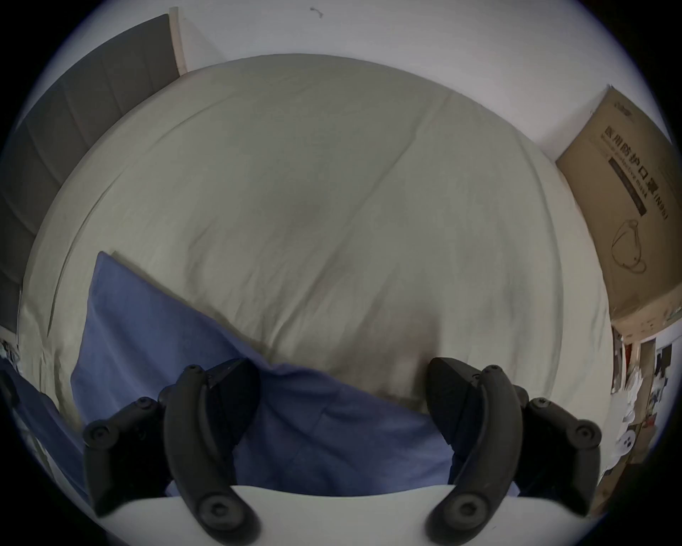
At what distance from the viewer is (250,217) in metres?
0.10

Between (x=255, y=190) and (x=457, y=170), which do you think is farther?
(x=457, y=170)

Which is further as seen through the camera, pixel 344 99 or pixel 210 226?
pixel 344 99

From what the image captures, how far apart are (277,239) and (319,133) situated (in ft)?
0.35

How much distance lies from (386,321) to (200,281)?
0.10 m

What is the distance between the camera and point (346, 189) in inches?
4.71

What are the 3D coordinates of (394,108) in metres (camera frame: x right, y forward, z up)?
(0.064, 0.182, 0.197)

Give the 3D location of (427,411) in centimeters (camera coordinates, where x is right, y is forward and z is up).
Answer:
(3.5, 6.5, -5.6)

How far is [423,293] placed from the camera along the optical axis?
100 mm

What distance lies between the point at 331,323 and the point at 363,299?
19 mm

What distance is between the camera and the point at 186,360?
6.2 centimetres

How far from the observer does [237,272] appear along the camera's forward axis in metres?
0.09

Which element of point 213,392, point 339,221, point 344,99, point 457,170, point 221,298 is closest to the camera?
point 213,392

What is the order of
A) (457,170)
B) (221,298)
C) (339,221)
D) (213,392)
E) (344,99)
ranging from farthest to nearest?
(344,99)
(457,170)
(339,221)
(221,298)
(213,392)

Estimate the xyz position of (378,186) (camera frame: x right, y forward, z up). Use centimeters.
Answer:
(2.5, 12.4, 5.7)

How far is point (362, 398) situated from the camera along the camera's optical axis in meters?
0.08

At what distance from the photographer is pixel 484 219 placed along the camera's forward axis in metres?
0.13

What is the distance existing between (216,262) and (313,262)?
0.05m

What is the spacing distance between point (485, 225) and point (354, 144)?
12.0 cm

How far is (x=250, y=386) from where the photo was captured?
0.199 ft

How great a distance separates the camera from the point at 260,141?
0.431 ft

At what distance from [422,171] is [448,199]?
30mm

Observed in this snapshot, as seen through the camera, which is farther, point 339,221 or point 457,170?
point 457,170
